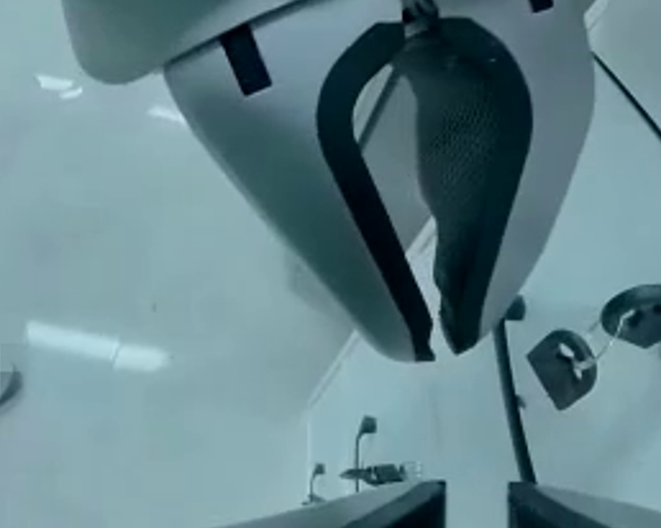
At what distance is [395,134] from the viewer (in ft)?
1.74

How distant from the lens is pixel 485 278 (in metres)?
0.12

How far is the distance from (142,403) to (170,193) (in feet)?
1.40

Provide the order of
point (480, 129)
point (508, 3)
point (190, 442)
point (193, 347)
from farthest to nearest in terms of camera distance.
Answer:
point (193, 347) → point (190, 442) → point (480, 129) → point (508, 3)

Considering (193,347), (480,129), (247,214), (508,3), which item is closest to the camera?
(508,3)

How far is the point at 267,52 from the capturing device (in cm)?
9.9

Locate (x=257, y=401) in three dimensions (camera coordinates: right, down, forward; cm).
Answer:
(-13.3, 23.1, 67.4)

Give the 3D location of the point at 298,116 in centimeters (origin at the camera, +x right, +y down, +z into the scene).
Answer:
(-1.0, -3.9, 10.6)

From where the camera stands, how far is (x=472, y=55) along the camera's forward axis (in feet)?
0.34

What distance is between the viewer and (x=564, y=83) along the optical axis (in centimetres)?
9.6

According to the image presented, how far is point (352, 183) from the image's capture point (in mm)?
113

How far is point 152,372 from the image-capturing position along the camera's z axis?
684 millimetres

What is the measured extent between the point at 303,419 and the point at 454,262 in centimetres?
60.5

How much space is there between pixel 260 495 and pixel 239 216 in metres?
0.54

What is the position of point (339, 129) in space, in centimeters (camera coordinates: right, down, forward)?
(0.1, -3.7, 11.0)

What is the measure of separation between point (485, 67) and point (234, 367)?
2.227 feet

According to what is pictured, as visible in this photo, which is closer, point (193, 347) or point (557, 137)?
point (557, 137)

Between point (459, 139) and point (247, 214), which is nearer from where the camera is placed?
point (459, 139)

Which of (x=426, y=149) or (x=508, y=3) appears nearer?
(x=508, y=3)

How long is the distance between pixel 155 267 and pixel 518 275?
0.78 metres

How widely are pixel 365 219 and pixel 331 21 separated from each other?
0.05 metres

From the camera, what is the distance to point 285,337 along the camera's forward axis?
0.74 m

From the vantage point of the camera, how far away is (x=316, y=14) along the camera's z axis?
0.10 m
